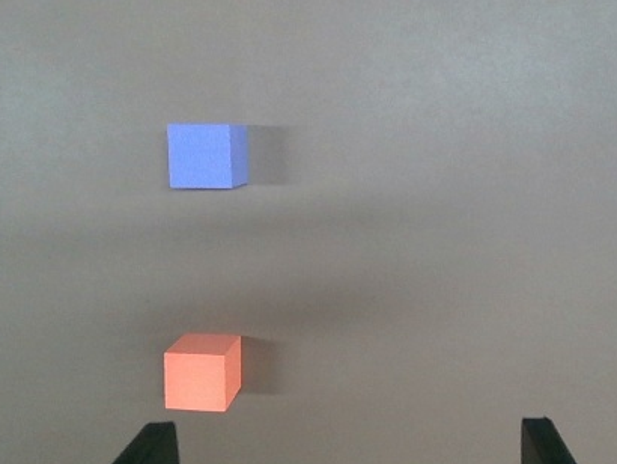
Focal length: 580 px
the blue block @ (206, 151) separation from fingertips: 0.43 m
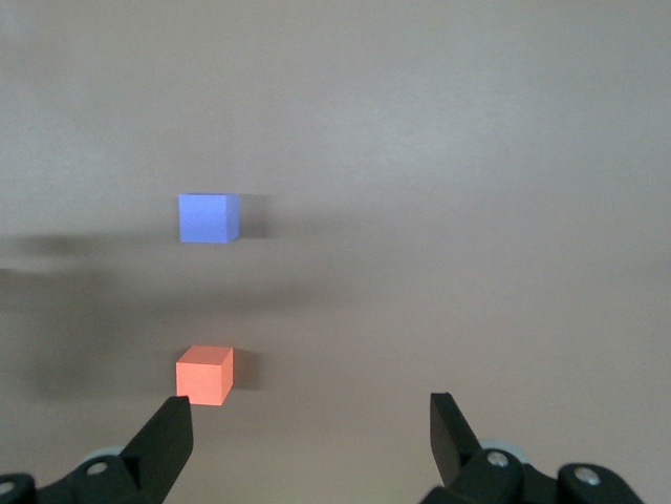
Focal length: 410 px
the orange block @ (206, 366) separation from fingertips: 0.43 m
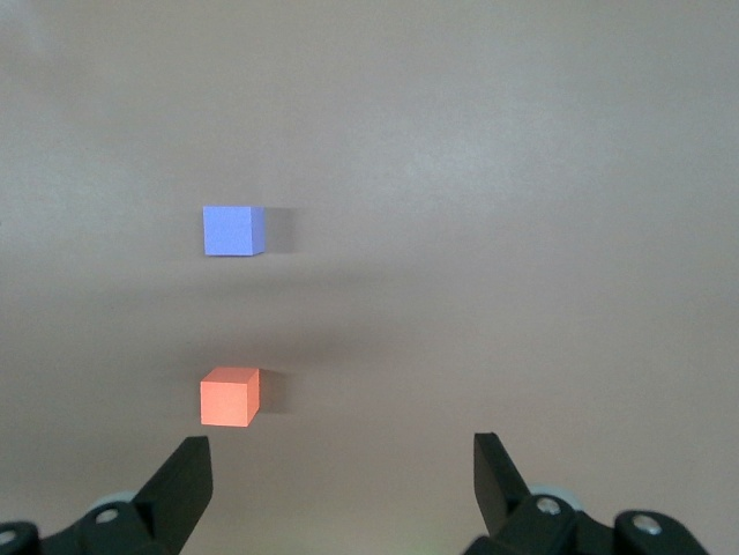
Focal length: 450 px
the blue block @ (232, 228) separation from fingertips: 0.43 m
